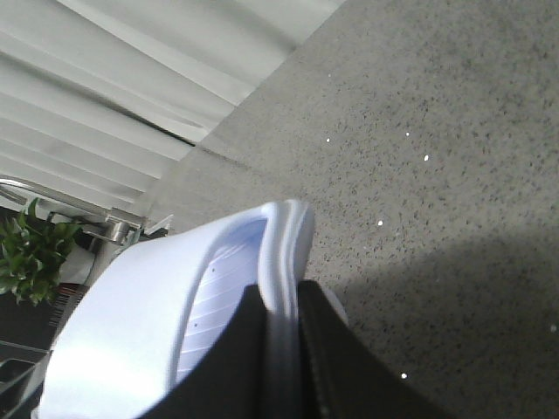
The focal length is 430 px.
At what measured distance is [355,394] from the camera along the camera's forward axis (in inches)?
2.58

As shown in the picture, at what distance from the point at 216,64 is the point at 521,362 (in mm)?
647

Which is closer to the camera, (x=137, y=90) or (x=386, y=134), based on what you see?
(x=386, y=134)

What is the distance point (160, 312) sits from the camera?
14.3 cm

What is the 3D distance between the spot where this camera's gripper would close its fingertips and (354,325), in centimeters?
22.9

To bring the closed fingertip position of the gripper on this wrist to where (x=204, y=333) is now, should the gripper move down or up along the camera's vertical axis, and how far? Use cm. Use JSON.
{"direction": "down", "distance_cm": 2.3}

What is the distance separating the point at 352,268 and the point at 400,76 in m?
0.19

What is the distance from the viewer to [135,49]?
0.76 meters

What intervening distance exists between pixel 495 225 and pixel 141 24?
617 mm

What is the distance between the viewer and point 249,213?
143 mm

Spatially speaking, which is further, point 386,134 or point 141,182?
point 141,182

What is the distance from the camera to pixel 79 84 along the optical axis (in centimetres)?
90.6

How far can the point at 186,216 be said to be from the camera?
0.86 m

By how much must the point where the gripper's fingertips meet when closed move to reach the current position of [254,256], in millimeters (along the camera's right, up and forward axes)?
(-12, 10, 47)

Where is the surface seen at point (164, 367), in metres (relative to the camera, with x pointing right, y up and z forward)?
(-0.036, -0.050, 0.129)

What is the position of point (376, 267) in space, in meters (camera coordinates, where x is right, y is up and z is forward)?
(0.073, -0.052, 0.334)

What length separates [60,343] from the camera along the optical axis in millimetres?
176

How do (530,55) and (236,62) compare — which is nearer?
(530,55)

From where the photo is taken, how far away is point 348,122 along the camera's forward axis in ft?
1.49

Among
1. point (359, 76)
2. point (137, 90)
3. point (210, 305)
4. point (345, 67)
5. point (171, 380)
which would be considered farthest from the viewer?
point (137, 90)

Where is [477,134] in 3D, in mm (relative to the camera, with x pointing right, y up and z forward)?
(135, 45, 299)

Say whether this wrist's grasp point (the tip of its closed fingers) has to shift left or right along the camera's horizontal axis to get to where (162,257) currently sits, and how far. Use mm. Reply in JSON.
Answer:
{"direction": "left", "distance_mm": 47}

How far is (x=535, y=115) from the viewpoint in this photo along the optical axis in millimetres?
266

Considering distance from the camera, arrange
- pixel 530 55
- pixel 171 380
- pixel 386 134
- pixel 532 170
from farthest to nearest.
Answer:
pixel 386 134 → pixel 530 55 → pixel 532 170 → pixel 171 380

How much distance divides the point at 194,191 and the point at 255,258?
73.5 centimetres

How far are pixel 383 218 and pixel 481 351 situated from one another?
0.13 metres

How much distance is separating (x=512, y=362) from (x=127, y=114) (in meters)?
0.98
